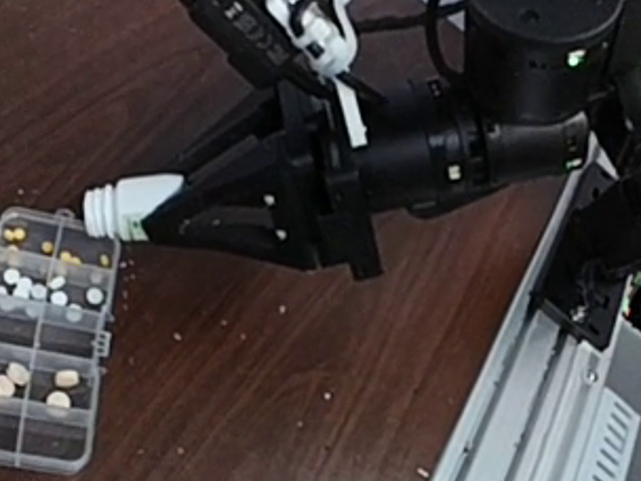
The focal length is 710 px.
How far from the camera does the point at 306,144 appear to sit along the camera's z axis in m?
0.291

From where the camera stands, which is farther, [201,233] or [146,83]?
[146,83]

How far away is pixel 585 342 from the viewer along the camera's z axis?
47.8 centimetres

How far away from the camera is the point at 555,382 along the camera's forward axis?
0.448 m

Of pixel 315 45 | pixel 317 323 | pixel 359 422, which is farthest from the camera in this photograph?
pixel 317 323

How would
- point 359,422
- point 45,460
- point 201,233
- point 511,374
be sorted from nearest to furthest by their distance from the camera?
1. point 45,460
2. point 201,233
3. point 359,422
4. point 511,374

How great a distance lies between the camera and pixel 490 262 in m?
0.488

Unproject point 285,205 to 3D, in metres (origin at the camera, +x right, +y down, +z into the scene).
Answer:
(-0.015, -0.015, 0.300)

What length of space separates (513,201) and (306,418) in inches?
10.41

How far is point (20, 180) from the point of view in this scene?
0.375 m

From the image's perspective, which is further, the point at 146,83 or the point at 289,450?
the point at 146,83

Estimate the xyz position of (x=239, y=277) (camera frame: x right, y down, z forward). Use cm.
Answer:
(-4.5, 2.0, 39.8)

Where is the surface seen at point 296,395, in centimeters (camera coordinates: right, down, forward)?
(-1.3, 8.2, 37.0)

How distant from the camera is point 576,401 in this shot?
0.447 m

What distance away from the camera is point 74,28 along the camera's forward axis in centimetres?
45.5

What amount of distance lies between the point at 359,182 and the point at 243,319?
0.136 meters

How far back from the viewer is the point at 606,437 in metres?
0.439

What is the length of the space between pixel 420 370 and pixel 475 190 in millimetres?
137

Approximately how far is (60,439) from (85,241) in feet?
0.356

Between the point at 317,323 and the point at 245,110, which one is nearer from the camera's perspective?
the point at 245,110

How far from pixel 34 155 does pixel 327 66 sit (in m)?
0.206

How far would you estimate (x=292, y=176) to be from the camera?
28.8cm

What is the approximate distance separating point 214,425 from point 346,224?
126mm
